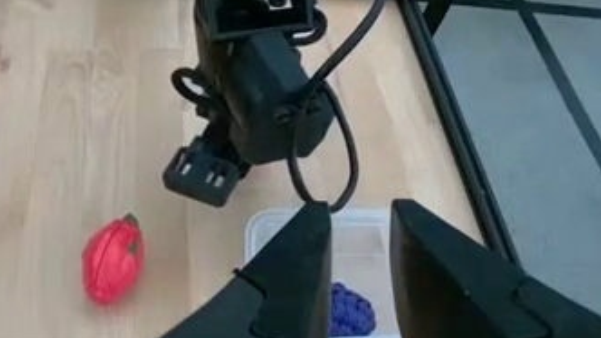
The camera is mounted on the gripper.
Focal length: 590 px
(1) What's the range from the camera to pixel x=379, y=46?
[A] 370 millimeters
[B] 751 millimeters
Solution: [B] 751 millimeters
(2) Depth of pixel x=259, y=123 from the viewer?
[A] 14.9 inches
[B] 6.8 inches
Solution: [A] 14.9 inches
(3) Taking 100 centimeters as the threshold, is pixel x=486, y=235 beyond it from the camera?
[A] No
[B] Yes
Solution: [A] No
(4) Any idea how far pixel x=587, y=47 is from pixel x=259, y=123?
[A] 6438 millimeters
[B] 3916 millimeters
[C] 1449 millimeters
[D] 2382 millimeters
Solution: [D] 2382 millimeters
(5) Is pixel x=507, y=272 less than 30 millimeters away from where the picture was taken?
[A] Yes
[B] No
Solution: [B] No
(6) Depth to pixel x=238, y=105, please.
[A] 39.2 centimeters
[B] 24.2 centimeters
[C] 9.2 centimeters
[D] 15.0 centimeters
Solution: [A] 39.2 centimeters
